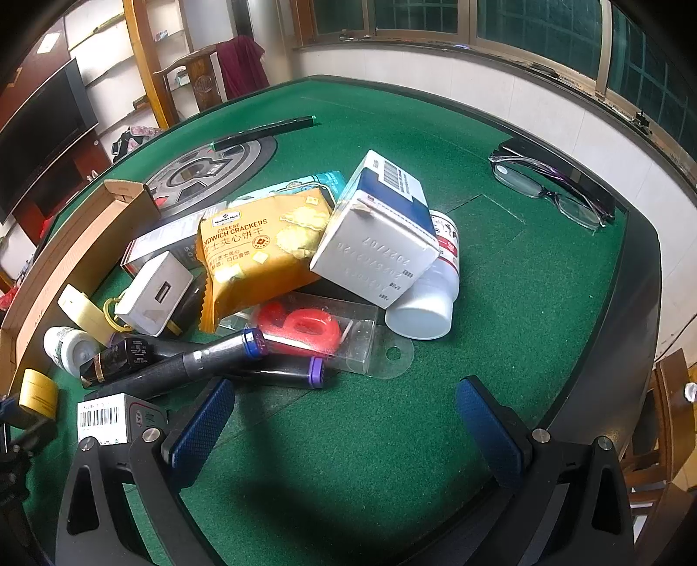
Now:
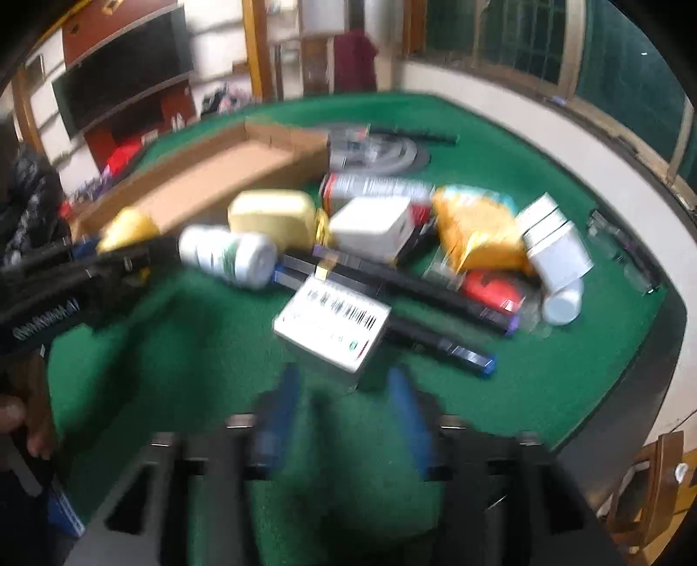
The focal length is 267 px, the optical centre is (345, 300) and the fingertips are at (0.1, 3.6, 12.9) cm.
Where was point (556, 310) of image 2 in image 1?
[410, 327]
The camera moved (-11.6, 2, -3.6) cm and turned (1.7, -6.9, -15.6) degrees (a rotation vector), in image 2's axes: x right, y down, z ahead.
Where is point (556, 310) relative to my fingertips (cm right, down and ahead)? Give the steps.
Same point in image 1: (410, 327)
Lens distortion: too large to triangulate
Estimated depth ~ 14.6 cm
Right of the camera ~ 15.0 cm
Down from the camera ~ 0.7 cm
Offset = (right, down, depth) - fingertips = (15.0, 0.7, 14.6) - (0.1, 3.6, 12.9) = (14.9, -2.9, 1.7) cm
Is that point where the fingertips would close? no
